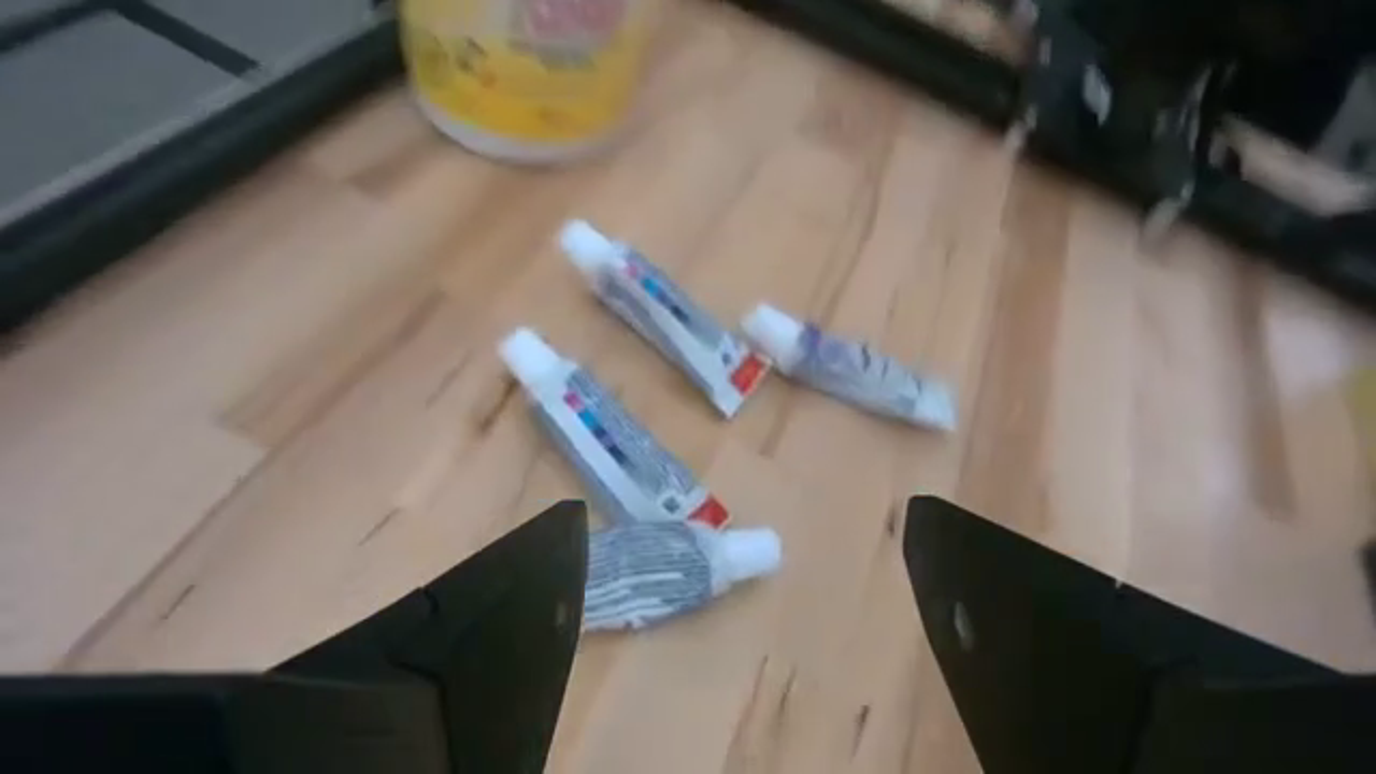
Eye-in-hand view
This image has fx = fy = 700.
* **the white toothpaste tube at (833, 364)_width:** 2.6cm.
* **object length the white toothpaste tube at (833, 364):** 10.0cm.
